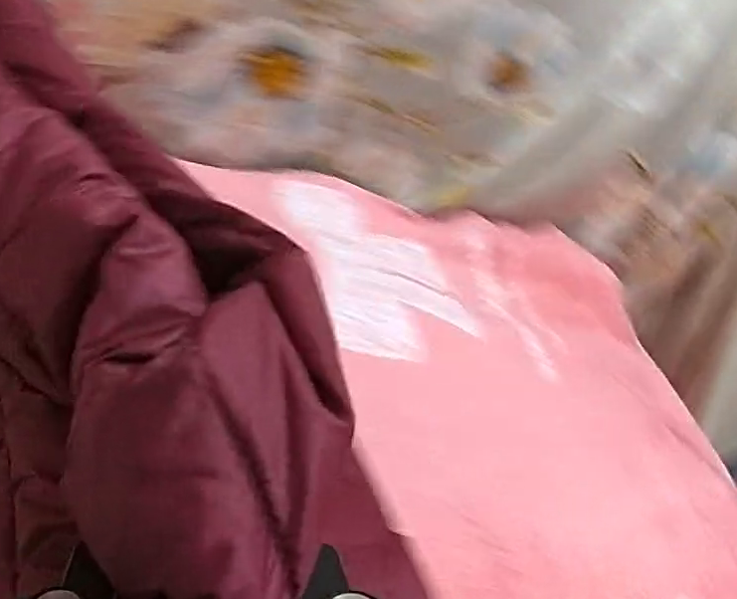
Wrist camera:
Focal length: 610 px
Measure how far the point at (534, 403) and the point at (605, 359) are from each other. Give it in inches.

Approximately 9 inches.

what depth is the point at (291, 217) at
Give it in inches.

Approximately 27 inches.

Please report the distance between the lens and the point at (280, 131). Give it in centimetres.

Approximately 70 centimetres.

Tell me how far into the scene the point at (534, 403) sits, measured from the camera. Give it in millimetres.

Approximately 646 millimetres.

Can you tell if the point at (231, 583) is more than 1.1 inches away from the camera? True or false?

True.

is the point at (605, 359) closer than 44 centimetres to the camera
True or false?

False.

